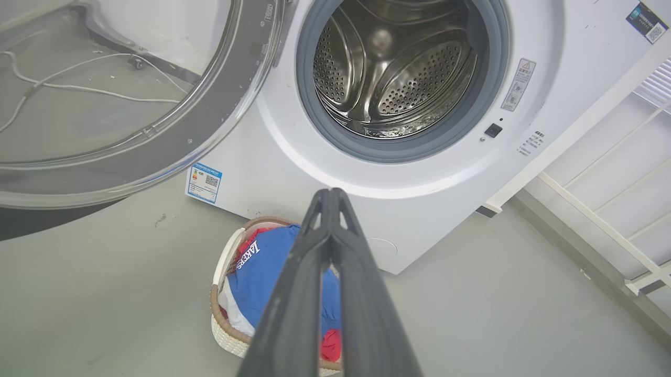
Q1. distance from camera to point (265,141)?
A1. About 0.506 m

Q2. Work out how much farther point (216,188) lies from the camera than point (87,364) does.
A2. About 0.230 m

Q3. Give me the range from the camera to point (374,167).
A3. About 0.538 m

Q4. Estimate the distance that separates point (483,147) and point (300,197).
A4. About 0.389 m

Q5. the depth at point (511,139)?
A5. About 0.461 m

